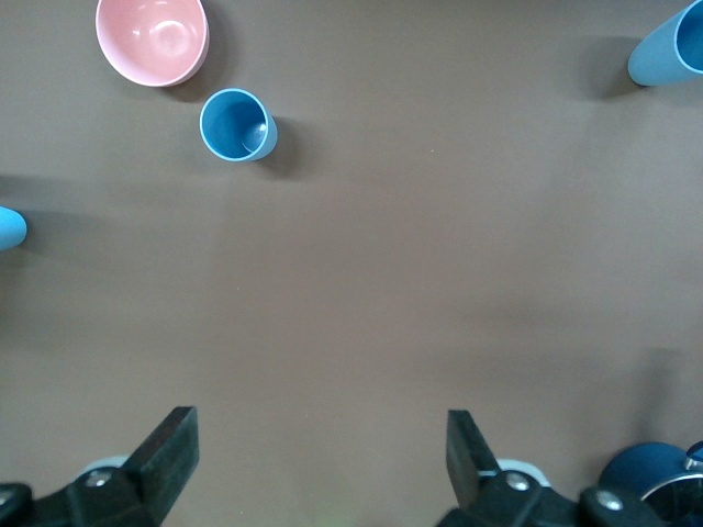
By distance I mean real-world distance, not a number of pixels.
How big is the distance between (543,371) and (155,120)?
2.174 feet

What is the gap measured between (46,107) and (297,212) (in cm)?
37.6

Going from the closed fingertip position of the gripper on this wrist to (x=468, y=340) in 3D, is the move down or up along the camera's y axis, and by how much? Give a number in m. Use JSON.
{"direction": "down", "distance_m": 0.052}

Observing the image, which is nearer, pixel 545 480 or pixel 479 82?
pixel 479 82

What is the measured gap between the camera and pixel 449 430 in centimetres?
14.2

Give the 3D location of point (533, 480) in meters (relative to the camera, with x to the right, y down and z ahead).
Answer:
(0.044, 0.053, 0.103)

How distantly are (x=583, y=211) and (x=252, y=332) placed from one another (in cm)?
50.4

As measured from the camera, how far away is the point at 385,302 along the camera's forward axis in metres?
0.62

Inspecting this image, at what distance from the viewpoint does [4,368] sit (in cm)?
65.9

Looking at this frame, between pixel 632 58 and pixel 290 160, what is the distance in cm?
46.5

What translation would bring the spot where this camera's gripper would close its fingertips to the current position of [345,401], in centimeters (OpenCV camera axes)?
(-0.3, 14.8, 48.5)

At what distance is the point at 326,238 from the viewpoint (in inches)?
23.77

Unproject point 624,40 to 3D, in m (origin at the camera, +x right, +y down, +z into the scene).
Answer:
(0.349, -0.292, 0.545)

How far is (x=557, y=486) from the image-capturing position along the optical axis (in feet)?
2.18

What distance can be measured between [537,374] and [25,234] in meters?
0.78

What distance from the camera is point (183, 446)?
139 mm

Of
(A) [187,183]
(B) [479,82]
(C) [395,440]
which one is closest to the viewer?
(B) [479,82]

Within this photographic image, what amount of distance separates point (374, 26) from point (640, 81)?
35.3 centimetres

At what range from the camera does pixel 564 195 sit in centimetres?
58.2

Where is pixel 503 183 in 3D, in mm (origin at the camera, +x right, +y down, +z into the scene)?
(205, -112, 582)

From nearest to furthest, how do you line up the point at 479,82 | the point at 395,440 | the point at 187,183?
the point at 479,82, the point at 187,183, the point at 395,440

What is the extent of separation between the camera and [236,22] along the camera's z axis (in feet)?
1.82

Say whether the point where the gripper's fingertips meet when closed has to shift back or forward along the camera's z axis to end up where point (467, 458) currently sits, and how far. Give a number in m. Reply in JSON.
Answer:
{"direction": "back", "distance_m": 0.044}

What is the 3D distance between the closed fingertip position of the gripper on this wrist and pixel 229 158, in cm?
39.4

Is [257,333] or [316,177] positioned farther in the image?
[257,333]

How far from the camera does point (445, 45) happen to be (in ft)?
1.81

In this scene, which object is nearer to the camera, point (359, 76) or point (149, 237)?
point (359, 76)
